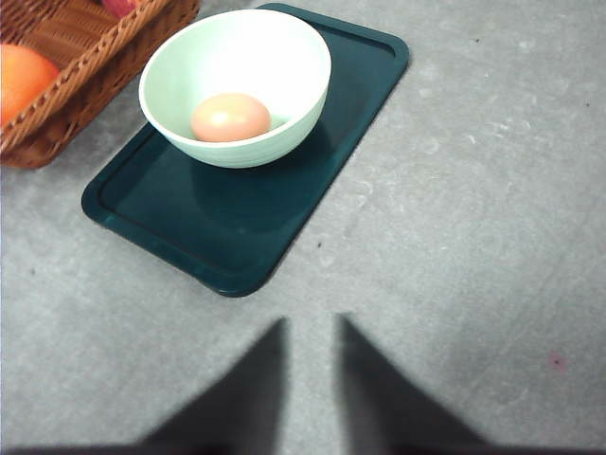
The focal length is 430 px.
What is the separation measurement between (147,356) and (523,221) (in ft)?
0.86

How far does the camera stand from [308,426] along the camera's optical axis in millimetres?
242

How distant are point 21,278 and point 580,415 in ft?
1.19

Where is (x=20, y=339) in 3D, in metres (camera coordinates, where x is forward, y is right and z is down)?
(0.281, -0.190, 0.074)

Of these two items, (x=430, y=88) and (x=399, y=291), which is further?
(x=430, y=88)

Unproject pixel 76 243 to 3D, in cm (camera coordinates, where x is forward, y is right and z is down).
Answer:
(31.3, -17.1, 1.2)

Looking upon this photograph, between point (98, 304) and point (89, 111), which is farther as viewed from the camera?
point (89, 111)

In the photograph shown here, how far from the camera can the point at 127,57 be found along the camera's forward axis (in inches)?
14.28

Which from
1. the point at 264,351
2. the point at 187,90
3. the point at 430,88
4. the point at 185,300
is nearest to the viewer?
the point at 264,351

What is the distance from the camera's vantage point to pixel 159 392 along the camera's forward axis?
0.846 feet

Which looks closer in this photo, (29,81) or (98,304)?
(98,304)

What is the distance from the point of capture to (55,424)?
0.25 m

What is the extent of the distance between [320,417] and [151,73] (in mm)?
254

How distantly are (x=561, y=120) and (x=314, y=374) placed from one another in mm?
264

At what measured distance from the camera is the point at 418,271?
0.922 feet

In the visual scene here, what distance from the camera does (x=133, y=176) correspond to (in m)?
0.33

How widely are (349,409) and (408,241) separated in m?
0.20

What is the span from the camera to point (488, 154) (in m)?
0.32

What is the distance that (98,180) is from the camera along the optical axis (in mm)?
331

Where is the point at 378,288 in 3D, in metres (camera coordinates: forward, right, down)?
(0.278, 0.044, 0.040)

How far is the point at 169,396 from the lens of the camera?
0.26m

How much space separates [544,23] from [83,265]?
0.43 meters

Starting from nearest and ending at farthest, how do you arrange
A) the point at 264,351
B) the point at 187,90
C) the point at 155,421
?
the point at 264,351, the point at 155,421, the point at 187,90
